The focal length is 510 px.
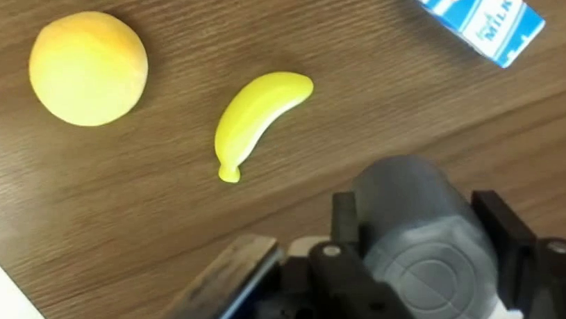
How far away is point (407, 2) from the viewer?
35.2 centimetres

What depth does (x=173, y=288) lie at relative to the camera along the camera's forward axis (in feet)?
1.463

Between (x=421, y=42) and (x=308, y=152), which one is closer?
(x=421, y=42)

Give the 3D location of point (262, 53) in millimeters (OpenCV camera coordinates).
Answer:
(-14, -74, 363)

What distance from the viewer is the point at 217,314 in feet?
0.332

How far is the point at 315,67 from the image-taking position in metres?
0.369

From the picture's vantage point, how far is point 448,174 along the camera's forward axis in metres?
0.416

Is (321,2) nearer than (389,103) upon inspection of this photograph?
Yes

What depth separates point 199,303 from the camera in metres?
0.106

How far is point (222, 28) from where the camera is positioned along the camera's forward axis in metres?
0.353

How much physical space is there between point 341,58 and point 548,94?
0.173m

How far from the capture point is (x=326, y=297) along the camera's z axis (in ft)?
0.356

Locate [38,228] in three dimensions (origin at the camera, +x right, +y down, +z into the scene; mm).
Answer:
(-186, 53, 410)

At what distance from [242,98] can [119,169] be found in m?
0.112

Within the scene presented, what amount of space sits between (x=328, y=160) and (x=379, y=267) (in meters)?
0.261

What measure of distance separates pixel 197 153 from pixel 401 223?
0.266 meters

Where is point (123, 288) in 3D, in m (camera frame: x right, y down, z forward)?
(-0.133, 0.109, 0.442)

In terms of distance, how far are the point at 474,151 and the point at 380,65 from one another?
0.369 ft

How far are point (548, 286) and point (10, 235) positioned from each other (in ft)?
1.338

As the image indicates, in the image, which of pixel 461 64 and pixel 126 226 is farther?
pixel 126 226

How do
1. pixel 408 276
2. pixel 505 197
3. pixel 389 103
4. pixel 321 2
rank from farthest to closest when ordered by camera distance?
1. pixel 505 197
2. pixel 389 103
3. pixel 321 2
4. pixel 408 276

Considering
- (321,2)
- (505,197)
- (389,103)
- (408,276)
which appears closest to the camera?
(408,276)

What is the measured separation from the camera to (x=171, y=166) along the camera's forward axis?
39.5cm
